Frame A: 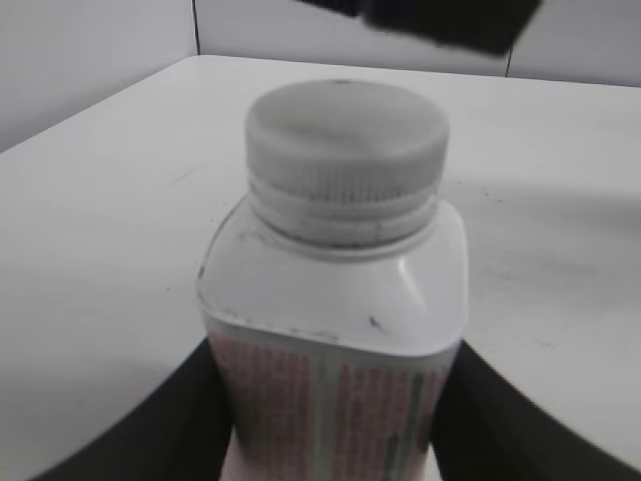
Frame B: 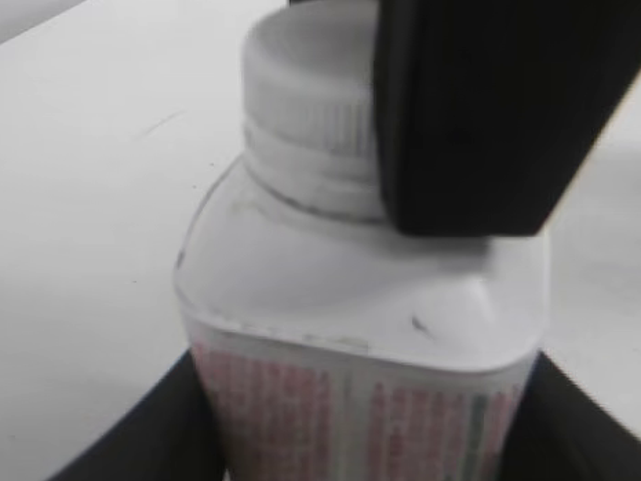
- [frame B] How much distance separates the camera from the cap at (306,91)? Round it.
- 8 centimetres
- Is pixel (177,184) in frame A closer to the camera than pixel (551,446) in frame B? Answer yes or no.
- no
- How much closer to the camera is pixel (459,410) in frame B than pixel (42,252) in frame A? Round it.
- 18 centimetres
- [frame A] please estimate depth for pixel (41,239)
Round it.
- 28 centimetres
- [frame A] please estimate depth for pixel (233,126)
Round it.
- 44 centimetres
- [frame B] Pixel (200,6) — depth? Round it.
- 52 centimetres
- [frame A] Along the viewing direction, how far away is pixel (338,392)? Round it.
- 9 centimetres
